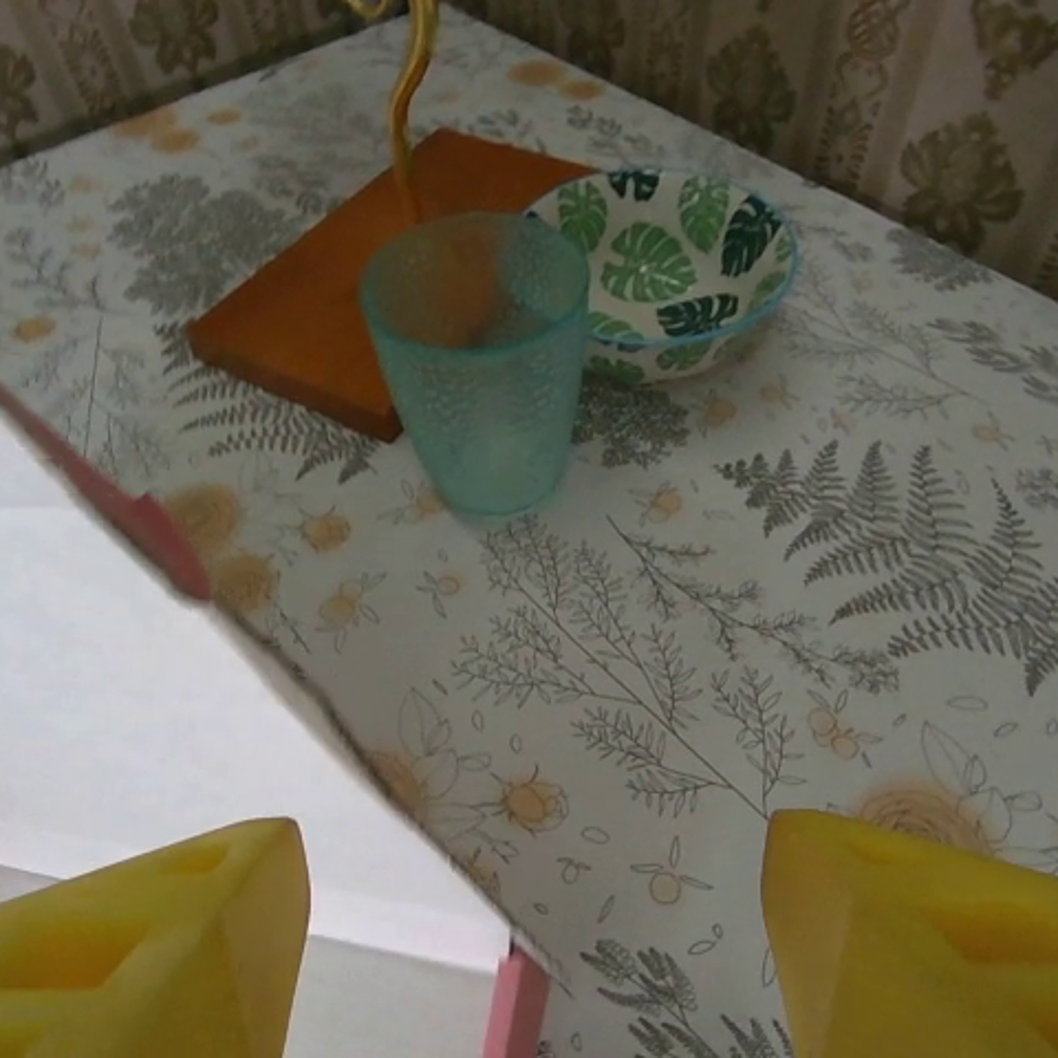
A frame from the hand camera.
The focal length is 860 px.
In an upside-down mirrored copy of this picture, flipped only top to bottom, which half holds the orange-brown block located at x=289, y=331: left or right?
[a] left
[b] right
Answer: [a] left
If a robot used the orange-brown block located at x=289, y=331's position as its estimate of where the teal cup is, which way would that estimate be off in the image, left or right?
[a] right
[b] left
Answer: [b] left
